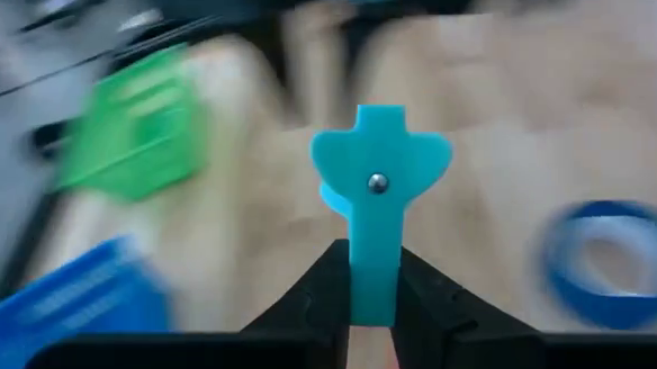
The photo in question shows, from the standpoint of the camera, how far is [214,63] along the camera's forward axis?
0.442 m

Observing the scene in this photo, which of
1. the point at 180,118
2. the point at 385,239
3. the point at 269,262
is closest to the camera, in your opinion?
the point at 385,239

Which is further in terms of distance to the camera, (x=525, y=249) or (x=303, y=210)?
(x=303, y=210)

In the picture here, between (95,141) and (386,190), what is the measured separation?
1.228 feet

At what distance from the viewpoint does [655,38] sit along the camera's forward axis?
0.838 ft

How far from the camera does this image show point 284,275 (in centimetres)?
24.9

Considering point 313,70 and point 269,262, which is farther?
point 313,70

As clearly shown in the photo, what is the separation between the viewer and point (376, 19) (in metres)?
0.177

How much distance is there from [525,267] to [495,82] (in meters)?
0.151

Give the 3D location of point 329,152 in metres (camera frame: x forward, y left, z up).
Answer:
(0.084, 0.000, 0.007)

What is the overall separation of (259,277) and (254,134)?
14.4cm

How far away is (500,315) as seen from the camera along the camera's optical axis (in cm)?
6.3

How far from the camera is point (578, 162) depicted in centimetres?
22.4

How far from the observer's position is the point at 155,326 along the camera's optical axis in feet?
0.783

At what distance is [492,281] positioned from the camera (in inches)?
7.96

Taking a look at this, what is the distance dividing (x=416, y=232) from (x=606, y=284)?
0.103 m

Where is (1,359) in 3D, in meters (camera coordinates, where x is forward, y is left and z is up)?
(0.238, 0.215, -0.115)

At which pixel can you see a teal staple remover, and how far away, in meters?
(371, 207), 0.084 meters
